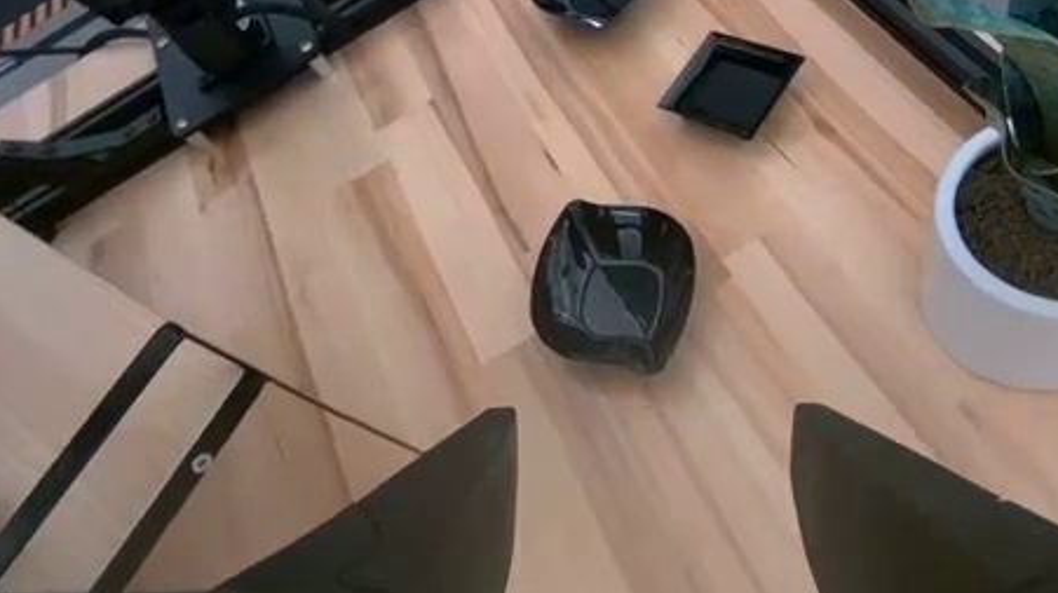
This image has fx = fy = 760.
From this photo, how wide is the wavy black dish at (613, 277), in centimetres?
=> It's about 8.2 cm across.
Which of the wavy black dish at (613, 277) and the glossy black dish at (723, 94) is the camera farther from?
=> Probably the glossy black dish.
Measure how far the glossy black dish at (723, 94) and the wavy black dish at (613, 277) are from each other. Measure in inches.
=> It's about 5.6 in.
